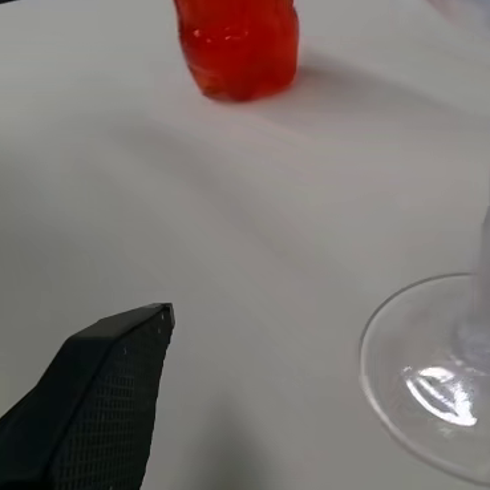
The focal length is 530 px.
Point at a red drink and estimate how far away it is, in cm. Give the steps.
Pixel: (238, 16)
Edges: (179, 36), (297, 22)
Size in the image = √((297 - 179)² + (36 - 22)²) = 119 px
Physical size ≈ 6.3 cm
Distance = focal length · physical size / size in the image = 530 · 6.3 / 119 = 28.1 cm
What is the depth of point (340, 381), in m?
0.147
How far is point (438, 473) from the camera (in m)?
0.126
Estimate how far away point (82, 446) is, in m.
0.063
